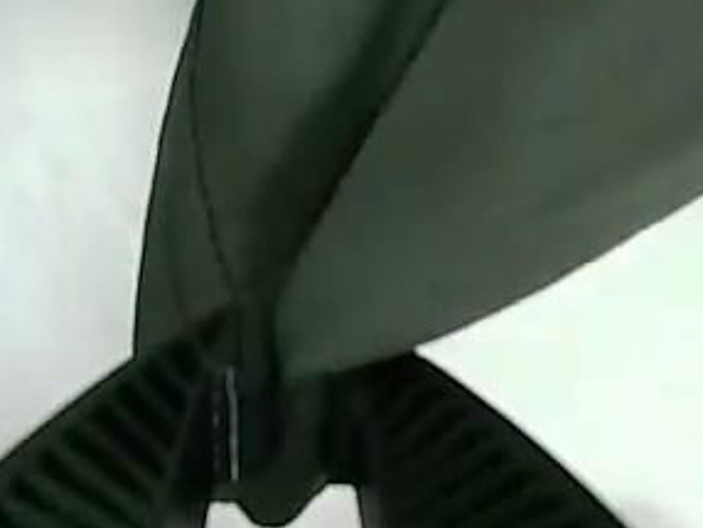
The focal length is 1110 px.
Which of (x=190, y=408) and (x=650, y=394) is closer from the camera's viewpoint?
(x=190, y=408)

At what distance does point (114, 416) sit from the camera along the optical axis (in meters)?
0.11

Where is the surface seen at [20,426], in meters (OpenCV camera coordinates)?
(-0.074, 0.036, 0.252)

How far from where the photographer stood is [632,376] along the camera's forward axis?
24.4cm

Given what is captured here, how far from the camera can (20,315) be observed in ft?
0.79

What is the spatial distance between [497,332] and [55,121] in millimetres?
103

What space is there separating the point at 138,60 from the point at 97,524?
137 mm

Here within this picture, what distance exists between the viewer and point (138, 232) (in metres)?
0.23

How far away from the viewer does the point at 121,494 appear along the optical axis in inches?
3.97

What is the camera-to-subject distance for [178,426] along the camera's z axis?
0.11 meters

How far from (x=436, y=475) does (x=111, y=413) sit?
3.2 centimetres

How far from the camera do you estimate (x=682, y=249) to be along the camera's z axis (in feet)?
0.76

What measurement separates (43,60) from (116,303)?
0.05m

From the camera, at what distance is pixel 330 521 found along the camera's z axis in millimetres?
261

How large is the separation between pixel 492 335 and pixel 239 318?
118mm

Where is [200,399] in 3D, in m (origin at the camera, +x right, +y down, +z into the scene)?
(-0.016, 0.014, 0.116)

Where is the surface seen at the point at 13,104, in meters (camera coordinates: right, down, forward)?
(-0.068, -0.032, 0.222)

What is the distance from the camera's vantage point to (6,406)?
25.0 centimetres

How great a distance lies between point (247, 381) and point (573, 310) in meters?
0.13
